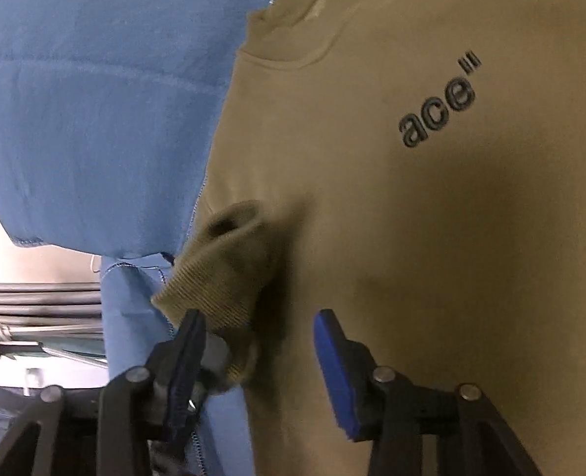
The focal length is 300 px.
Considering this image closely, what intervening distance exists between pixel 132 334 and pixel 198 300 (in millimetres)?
428

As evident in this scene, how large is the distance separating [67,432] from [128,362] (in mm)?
499

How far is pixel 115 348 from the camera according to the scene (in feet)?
1.517

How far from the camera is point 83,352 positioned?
2.394 feet

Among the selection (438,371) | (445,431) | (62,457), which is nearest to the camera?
(62,457)

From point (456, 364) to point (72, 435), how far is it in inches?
4.88

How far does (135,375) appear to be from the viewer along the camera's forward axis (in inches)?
2.71

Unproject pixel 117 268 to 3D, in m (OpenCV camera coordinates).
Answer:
(-0.359, 0.066, 0.545)

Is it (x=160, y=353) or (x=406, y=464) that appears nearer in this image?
(x=406, y=464)

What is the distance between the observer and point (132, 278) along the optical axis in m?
0.544

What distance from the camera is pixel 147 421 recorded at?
5.9cm

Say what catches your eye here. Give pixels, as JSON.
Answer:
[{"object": "olive sweatshirt", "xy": [477, 205]}]

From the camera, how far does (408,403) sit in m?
0.065

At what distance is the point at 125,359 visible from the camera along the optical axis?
45.2cm

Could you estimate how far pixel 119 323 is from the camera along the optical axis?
1.590 feet

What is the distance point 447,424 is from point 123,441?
8.1cm

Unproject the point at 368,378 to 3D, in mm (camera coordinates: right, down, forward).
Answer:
(22, 39, 77)
